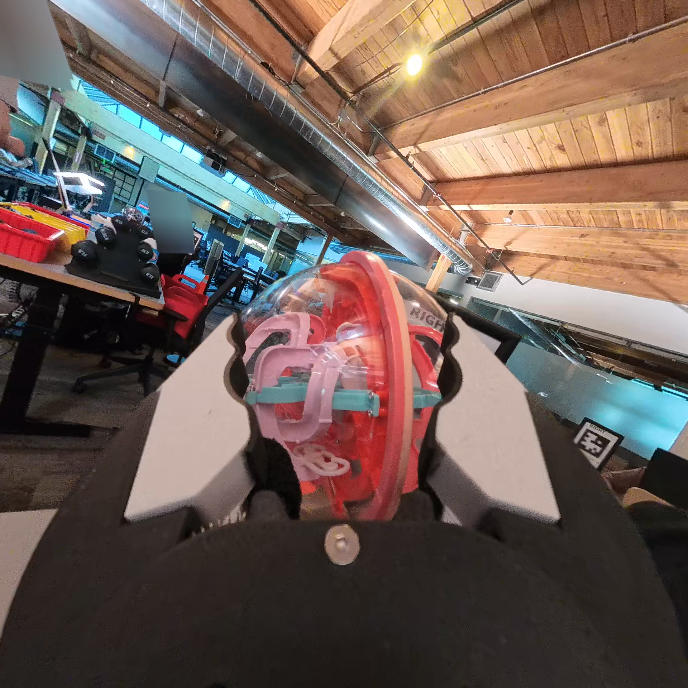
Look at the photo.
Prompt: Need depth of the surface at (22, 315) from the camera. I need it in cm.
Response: 213.0

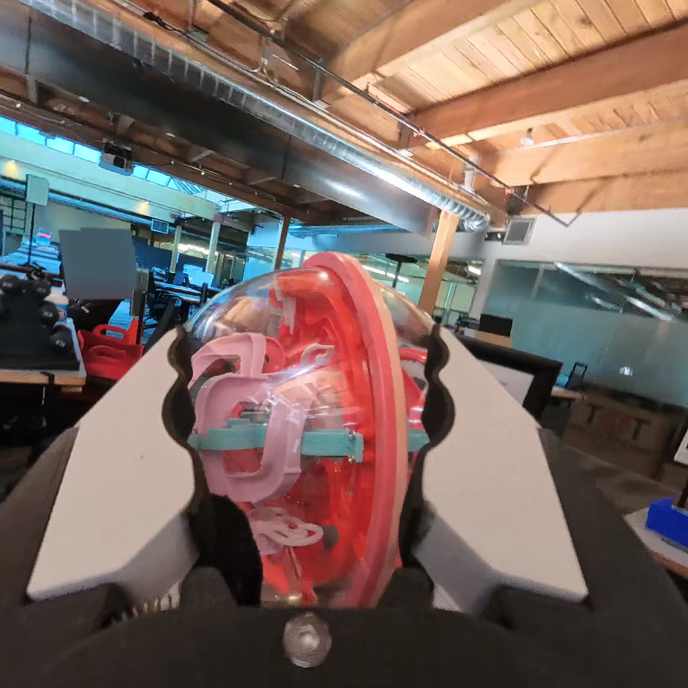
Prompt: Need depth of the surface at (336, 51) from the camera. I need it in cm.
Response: 381.0

